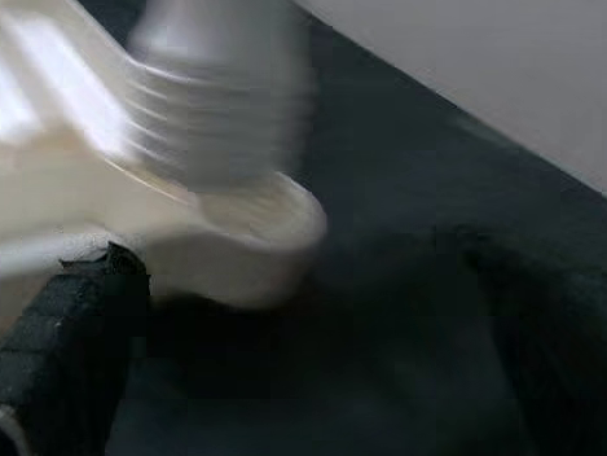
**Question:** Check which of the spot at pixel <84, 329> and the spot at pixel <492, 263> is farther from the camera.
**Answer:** The spot at pixel <492, 263>

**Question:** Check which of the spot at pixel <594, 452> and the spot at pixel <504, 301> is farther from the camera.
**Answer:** The spot at pixel <504, 301>

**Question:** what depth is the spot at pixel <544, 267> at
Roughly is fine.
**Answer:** 84 millimeters

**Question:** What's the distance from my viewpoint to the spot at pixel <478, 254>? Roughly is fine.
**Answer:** 101 millimeters

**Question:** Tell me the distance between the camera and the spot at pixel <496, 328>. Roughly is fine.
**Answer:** 95 millimeters

